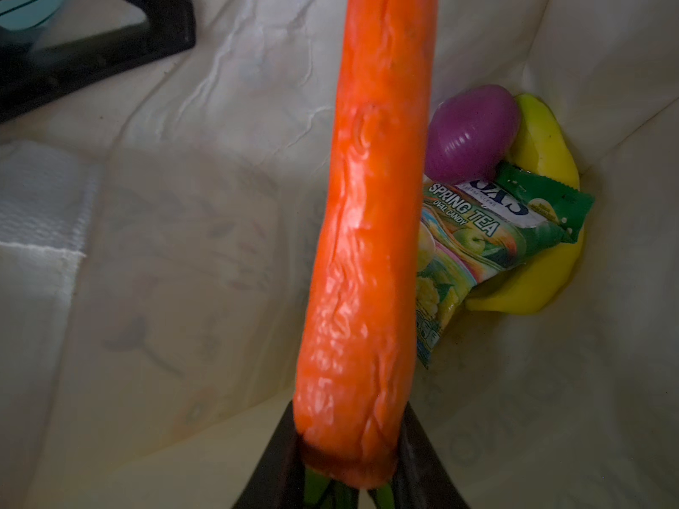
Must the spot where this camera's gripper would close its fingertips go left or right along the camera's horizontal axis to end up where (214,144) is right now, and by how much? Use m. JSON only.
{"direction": "left", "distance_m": 0.066}

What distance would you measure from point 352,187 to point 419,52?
0.03 meters

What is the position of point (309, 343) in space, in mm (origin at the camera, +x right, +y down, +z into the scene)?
(-7, 19, 67)

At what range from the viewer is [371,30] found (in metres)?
0.06

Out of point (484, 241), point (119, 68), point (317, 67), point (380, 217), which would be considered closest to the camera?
point (380, 217)

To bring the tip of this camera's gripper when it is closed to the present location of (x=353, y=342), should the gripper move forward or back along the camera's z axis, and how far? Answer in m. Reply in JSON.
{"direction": "back", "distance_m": 0.034}

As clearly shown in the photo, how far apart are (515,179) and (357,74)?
0.20 m

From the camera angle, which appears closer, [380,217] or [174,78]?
[380,217]

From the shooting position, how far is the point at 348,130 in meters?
0.06

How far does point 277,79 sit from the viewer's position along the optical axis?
0.14 m

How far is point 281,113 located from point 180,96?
0.05 m

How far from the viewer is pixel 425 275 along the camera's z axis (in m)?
0.20

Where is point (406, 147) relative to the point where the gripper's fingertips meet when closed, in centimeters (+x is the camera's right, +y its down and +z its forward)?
(1.3, -7.0, -3.5)

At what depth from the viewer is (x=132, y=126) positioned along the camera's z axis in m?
0.12

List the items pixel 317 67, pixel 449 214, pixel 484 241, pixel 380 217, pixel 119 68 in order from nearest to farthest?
pixel 380 217
pixel 119 68
pixel 317 67
pixel 484 241
pixel 449 214

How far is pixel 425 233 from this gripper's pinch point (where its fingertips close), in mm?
148

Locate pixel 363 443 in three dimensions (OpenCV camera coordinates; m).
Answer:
(0.005, 0.038, 0.062)

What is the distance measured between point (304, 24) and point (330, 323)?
122 millimetres

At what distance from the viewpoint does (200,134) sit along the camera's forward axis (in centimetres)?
14.1

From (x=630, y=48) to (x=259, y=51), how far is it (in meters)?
0.18

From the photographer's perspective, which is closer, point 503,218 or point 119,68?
point 119,68

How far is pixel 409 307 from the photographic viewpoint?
6.4 cm

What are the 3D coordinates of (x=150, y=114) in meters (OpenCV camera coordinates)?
(-0.079, -0.055, 0.122)

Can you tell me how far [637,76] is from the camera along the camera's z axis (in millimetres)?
148

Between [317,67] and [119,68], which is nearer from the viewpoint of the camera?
[119,68]

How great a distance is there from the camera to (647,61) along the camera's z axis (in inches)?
5.41

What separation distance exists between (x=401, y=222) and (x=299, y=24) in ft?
0.36
